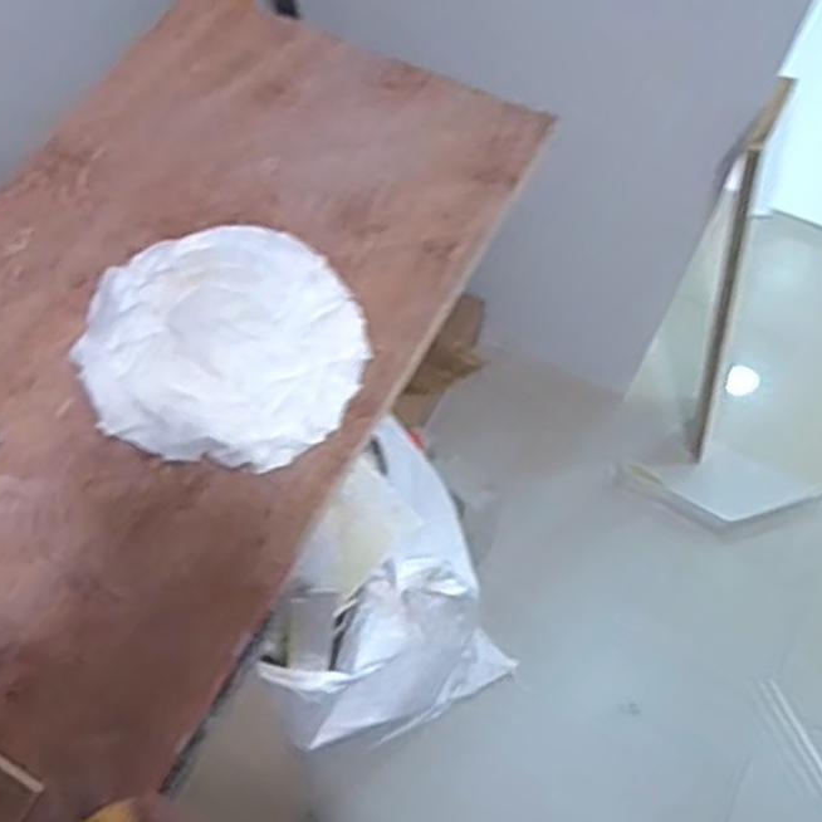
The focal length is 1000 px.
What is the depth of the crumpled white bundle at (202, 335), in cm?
66.2
